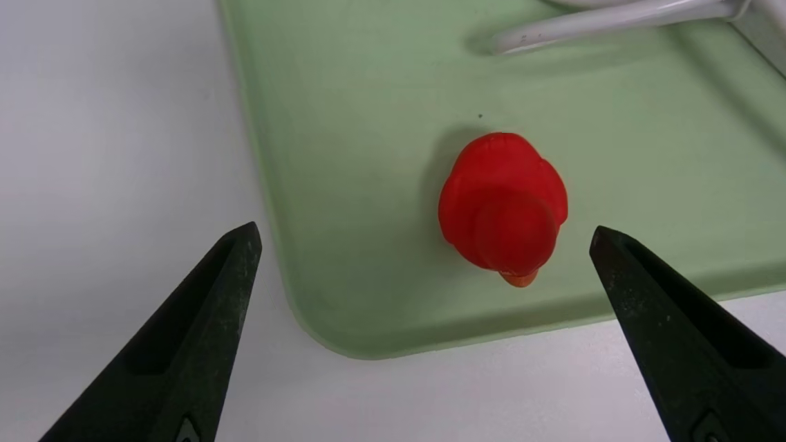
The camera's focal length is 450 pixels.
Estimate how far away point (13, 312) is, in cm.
19.8
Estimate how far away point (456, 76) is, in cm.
17.3
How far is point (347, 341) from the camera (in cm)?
18.6
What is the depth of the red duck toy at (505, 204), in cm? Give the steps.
True size ≈ 4.2 cm
Endpoints: (449, 175), (558, 232)
Size in pixels = sqrt((558 - 449)^2 + (232 - 175)^2) = 123 px
Distance = focal length * true size / size in pixels = 450 * 4.2 / 123 = 15.4 cm
